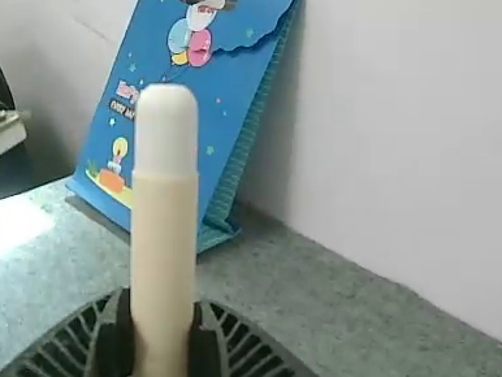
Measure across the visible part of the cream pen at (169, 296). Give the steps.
Real span ≈ 1.3 cm
Endpoints: (132, 296), (194, 296)
Span in the image = 194 − 132 = 62 px
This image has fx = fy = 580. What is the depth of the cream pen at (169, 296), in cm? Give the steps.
Distance = focal length × real span / span in the image = 580 × 1.3 / 62 = 12.2 cm
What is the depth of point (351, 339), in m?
0.447
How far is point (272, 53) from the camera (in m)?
0.496
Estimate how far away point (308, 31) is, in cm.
50.5
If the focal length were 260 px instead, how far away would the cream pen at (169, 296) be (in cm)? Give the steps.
Distance = focal length × real span / span in the image = 260 × 1.3 / 62 = 5.5 cm
